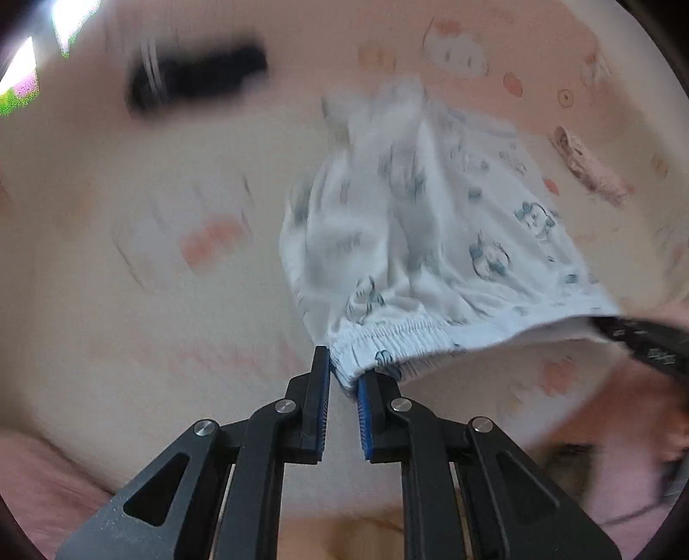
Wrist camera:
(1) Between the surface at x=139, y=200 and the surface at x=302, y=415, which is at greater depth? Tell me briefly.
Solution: Probably the surface at x=139, y=200.
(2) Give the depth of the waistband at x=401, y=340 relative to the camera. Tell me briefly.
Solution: Its depth is about 11.6 centimetres.
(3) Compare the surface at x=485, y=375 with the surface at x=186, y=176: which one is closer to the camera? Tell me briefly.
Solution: The surface at x=485, y=375, by the look of it.
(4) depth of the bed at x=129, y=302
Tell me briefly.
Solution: About 17.2 centimetres.
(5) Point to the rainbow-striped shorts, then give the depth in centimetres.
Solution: This photo doesn't show any rainbow-striped shorts.
